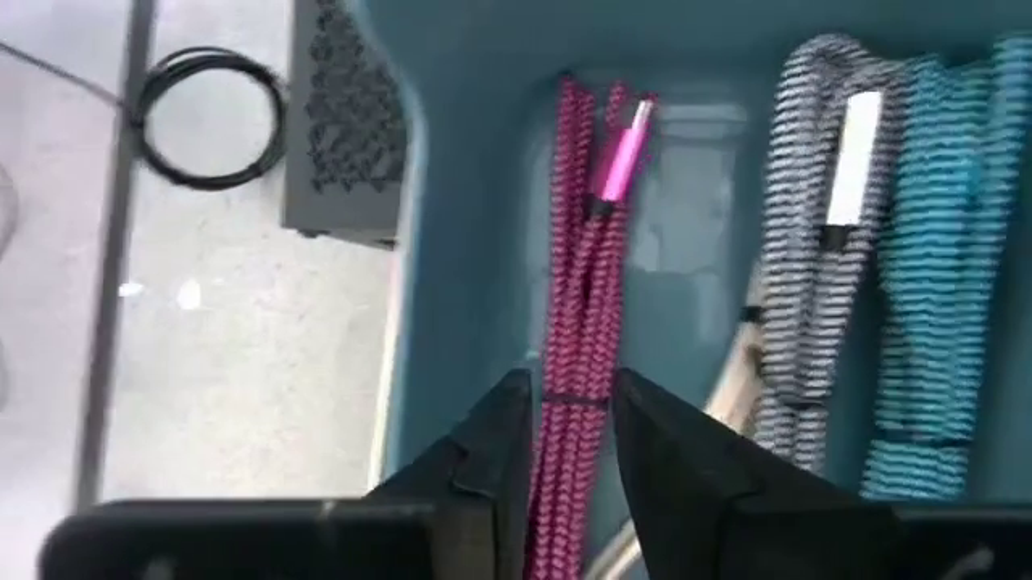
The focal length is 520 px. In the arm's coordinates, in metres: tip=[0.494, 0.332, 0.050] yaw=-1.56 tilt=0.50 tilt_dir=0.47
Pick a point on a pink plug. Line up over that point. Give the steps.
Pink plug: pixel (636, 134)
Going straight down, the gripper lands at: (582, 378)
Gap right in the image ≈ 0.016 m
Gap up in the image ≈ 0.059 m
Image right, in the arm's axes = (cos(yaw), sin(yaw)) = (cos(-1.56), sin(-1.56)) = (0.011, -1.000)
Image up, in the arm's axes = (-sin(yaw), cos(yaw)) = (1.000, 0.011)
Move = gap right × image right + gap up × image up = 0.016 × (0.011, -1.000) + 0.059 × (1.000, 0.011) = (0.059, -0.015) m
Target = tip + move = (0.494, 0.332) + (0.059, -0.015) = (0.553, 0.317) m
Distance to move = √(0.059² + (-0.015)²) = 0.061 m
Lined up before the move (within 0.02 m)? 0.061 ≥ 0.02, so no
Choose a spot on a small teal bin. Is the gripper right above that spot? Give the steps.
Small teal bin: pixel (478, 53)
Going straight down, the gripper lands at: (582, 378)
Gap right in the image ≈ -0.016 m
Gap up in the image ≈ 0.069 m
Image right, in the arm's axes = (cos(yaw), sin(yaw)) = (cos(-1.56), sin(-1.56)) = (0.011, -1.000)
Image up, in the arm's axes = (-sin(yaw), cos(yaw)) = (1.000, 0.011)
Move = gap right × image right + gap up × image up = -0.016 × (0.011, -1.000) + 0.069 × (1.000, 0.011) = (0.069, 0.017) m
Target = tip + move = (0.494, 0.332) + (0.069, 0.017) = (0.563, 0.349) m
Distance to move = √(0.069² + 0.017²) = 0.071 m
Lined up (within 0.02 m)? 0.071 ≥ 0.02, so no
